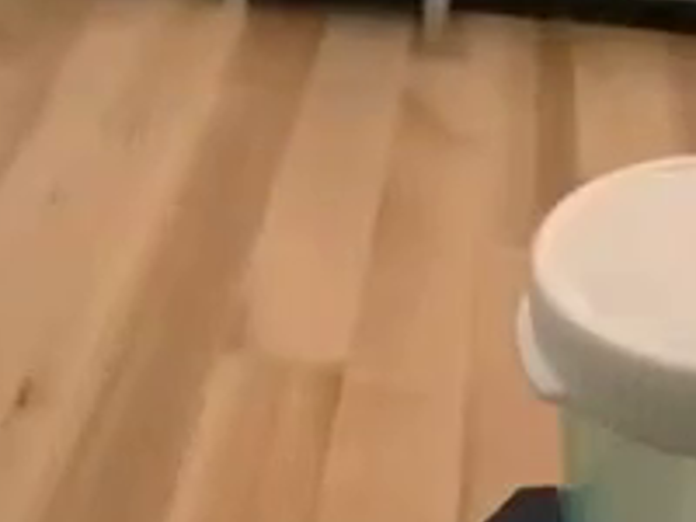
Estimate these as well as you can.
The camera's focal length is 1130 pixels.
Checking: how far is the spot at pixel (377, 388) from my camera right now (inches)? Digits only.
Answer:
15.8
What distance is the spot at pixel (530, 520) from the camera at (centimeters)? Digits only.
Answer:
9.3
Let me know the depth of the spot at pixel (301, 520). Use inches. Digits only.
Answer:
13.9
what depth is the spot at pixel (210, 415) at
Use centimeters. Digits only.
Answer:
39.1
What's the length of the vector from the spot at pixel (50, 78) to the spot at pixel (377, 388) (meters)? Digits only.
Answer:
0.260
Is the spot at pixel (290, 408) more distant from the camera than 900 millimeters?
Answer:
no
